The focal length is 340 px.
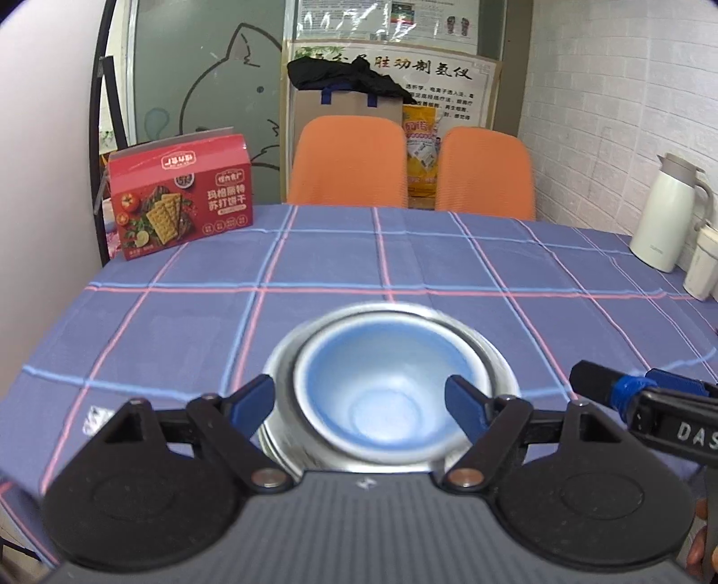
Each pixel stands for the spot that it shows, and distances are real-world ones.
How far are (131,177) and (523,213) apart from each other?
3.613 ft

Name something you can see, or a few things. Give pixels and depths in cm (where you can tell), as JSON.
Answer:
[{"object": "white cup", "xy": [704, 265]}, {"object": "blue bowl", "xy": [377, 395]}, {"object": "steel bowl", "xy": [489, 359]}, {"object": "red cracker box", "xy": [179, 202], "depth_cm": 41.5}, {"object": "white thermos jug", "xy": [669, 216]}]

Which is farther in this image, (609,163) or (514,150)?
(514,150)

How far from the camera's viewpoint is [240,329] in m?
0.308

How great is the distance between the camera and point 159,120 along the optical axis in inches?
47.45

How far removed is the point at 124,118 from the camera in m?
1.157

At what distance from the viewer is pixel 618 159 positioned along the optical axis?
2.355ft

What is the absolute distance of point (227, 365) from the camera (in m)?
0.268

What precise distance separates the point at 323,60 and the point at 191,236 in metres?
1.028

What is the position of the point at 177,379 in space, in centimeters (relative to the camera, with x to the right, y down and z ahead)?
(-16.6, 7.0, 24.6)

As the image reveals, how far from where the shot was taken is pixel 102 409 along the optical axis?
0.201 metres

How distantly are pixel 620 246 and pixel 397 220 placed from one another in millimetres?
523

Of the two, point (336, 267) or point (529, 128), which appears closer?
point (336, 267)

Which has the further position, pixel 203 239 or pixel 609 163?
pixel 609 163

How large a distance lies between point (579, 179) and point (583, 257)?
617 mm

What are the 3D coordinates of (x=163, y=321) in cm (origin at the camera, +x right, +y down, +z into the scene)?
(-22.1, 2.4, 30.5)

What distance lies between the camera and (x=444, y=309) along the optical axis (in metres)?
0.360

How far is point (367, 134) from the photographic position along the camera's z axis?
3.002ft
